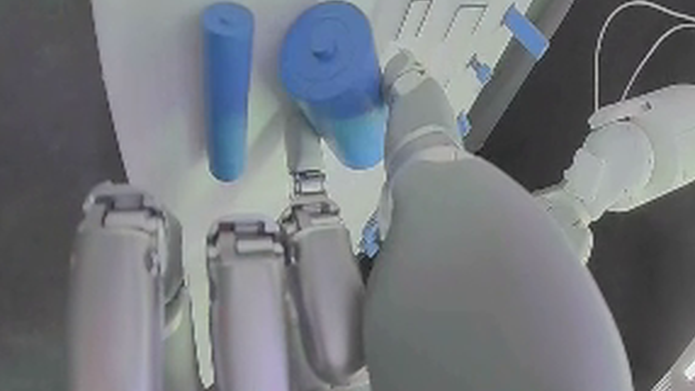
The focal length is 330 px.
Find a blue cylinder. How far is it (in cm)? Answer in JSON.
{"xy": [229, 30], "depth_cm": 7.4}
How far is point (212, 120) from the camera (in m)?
0.091
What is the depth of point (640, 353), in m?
0.892
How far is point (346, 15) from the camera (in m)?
0.103
